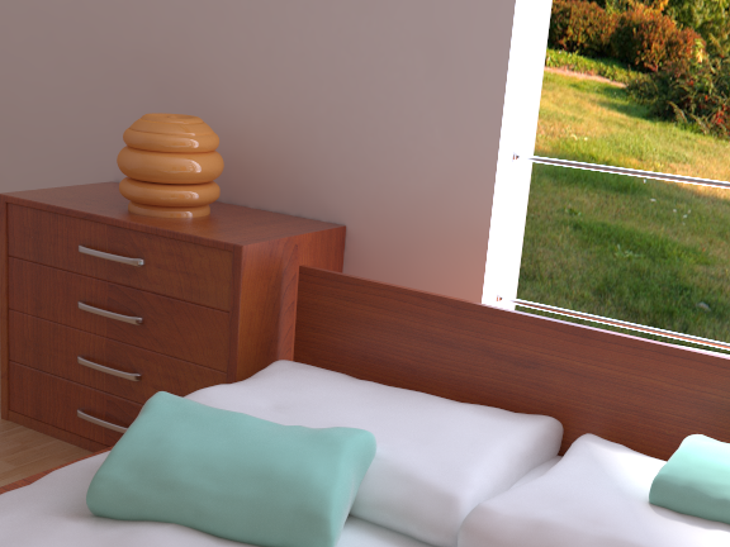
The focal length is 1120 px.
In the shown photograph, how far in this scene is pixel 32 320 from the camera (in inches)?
114

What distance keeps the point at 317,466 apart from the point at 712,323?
118 inches

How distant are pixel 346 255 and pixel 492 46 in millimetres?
628

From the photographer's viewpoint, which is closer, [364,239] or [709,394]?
[709,394]

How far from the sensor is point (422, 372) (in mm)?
2450

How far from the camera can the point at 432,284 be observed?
2698 mm

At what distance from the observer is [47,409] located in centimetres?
292

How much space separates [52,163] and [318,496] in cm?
196

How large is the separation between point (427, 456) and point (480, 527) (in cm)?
26

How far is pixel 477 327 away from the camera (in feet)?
7.75

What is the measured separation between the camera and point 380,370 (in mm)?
2508

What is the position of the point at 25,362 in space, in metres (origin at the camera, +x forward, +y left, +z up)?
(2.93, 0.90, -0.24)

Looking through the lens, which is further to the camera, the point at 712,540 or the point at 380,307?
the point at 380,307

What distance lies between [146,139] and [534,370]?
108 centimetres

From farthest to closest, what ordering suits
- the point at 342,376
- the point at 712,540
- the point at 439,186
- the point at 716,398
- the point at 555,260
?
the point at 555,260
the point at 439,186
the point at 342,376
the point at 716,398
the point at 712,540

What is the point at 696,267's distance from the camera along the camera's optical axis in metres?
4.42

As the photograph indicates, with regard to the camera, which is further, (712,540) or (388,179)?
(388,179)

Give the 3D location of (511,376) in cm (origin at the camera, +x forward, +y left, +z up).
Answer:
(233, -30, -21)

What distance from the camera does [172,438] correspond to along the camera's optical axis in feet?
5.98

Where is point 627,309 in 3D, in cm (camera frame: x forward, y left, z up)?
(455, -105, -15)

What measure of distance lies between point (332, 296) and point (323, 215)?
35cm

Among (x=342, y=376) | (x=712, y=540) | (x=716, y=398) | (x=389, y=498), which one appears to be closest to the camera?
(x=712, y=540)

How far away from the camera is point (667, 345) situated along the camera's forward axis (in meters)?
2.15
